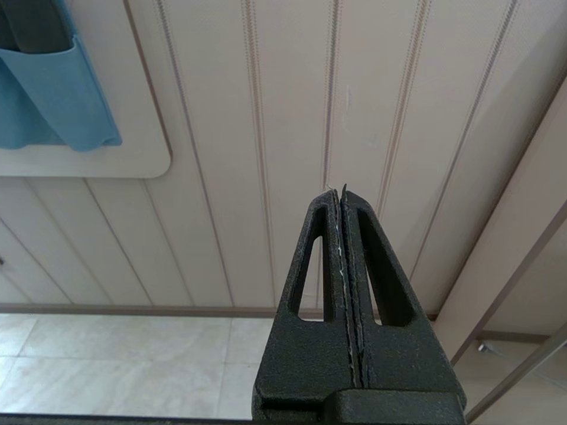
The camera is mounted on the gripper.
the surface at 564,151 z-depth	0.530m
the surface at 221,167 distance from viewpoint	0.751m
Distance (the surface at 481,283, the surface at 296,44)	0.601m
estimated depth of the surface at 57,156	0.728m
closer to viewer the surface at 296,44 vs the surface at 247,263	the surface at 296,44
more distant: the surface at 205,293 or the surface at 481,283	the surface at 205,293
